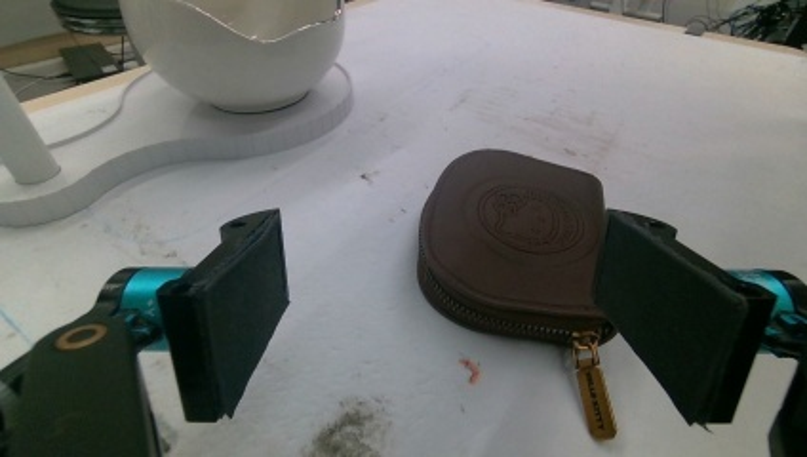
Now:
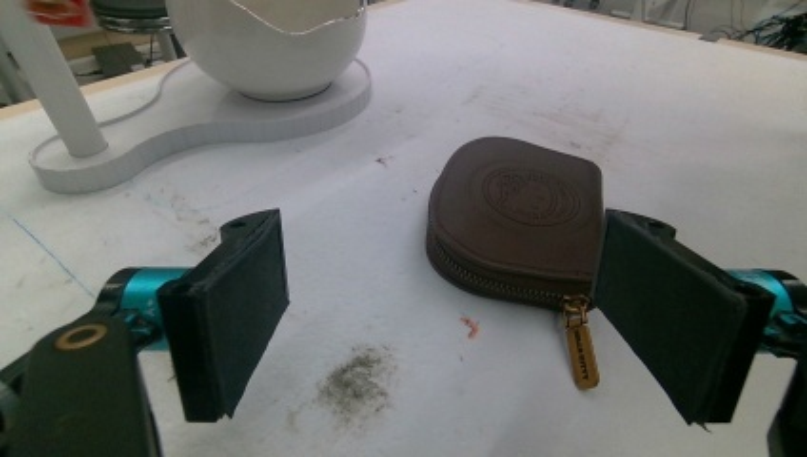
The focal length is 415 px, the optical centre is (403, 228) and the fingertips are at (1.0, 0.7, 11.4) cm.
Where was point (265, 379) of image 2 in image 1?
[242, 448]
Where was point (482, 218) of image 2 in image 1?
[478, 244]
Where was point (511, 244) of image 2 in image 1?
[512, 276]
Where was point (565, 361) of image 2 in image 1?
[577, 408]
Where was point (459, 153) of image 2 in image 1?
[451, 169]
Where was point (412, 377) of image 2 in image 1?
[408, 436]
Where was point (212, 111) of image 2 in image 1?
[179, 126]
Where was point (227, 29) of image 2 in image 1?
[190, 37]
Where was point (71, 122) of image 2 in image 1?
[15, 146]
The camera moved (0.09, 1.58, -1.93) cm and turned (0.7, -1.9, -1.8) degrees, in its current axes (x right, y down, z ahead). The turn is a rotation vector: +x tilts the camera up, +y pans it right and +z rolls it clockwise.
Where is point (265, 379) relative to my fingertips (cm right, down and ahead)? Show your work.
Match in image 1: (242, 448)
Lens distortion: small
With the camera's turn undone = (242, 448) rotated by (-0.7, 1.9, 1.8) degrees = (250, 447)
Parallax in y = 447 - 379 = 68 px
Pixels from centre = 447 - 228 = 219 px
Depth = (focal length · move down - pixels from centre · move ahead) / parallax = (415 · 1.58 - 219 · (-1.93)) / 68 = (655.7 - (-422.67)) / 68 = 1078.37 / 68 = 15.9 cm
Right of the camera = (x - centre x) · depth / focal length = (265 - 403) · 15.9 / 415 = -5.3 cm
Down from the camera = (y - centre y) · depth / focal length = (379 - 228) · 15.9 / 415 = 5.8 cm
Offset = (right, down, depth) - fingertips = (-5.3, 5.8, 15.9) - (1.0, 0.7, 11.4) = (-6.3, 5.1, 4.5) cm
Between the fingers? no
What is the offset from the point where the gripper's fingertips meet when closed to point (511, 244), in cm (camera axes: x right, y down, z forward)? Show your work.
Match in image 1: (512, 276)
Lens distortion: small
With the camera's turn undone = (512, 276) rotated by (-0.7, 1.9, 1.8) degrees = (525, 285)
Parallax in y = 285 - 244 = 41 px
Pixels from centre = 285 - 228 = 57 px
Depth = (focal length · move down - pixels from centre · move ahead) / parallax = (415 · 1.58 - 57 · (-1.93)) / 41 = (655.7 - (-110.01)) / 41 = 765.71 / 41 = 18.7 cm
Right of the camera = (x - centre x) · depth / focal length = (511 - 403) · 18.7 / 415 = 4.9 cm
Down from the camera = (y - centre y) · depth / focal length = (244 - 228) · 18.7 / 415 = 0.7 cm
Offset = (right, down, depth) - fingertips = (4.9, 0.7, 18.7) - (1.0, 0.7, 11.4) = (3.9, 0.0, 7.3) cm
Between the fingers? no
